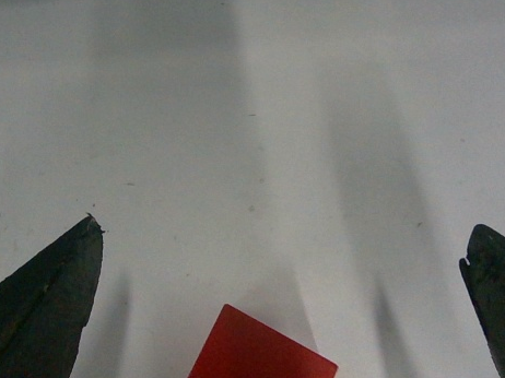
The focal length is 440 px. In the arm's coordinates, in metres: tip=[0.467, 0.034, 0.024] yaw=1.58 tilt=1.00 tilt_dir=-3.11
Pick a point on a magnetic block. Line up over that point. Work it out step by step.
Magnetic block: at (261, 358)
Spot straight below the gripper: (279, 278)
Error right in the image ≈ -0.005 m
Error up in the image ≈ -0.025 m
Image right, in the arm's axes = (cos(yaw), sin(yaw)) = (cos(1.58), sin(1.58)) = (-0.009, 1.000)
Image up, in the arm's axes = (-sin(yaw), cos(yaw)) = (-1.000, -0.009)
Move = error right × image right + error up × image up = -0.005 × (-0.009, 1.000) + (-0.025) × (-1.000, -0.009) = (0.025, -0.005) m
Goal = tip + move = (0.467, 0.034) + (0.025, -0.005) = (0.492, 0.029) m
Distance to move = √(0.025² + (-0.005)²) = 0.025 m
Lined up before moving (within 0.02 m)? 0.025 ≥ 0.02, so no
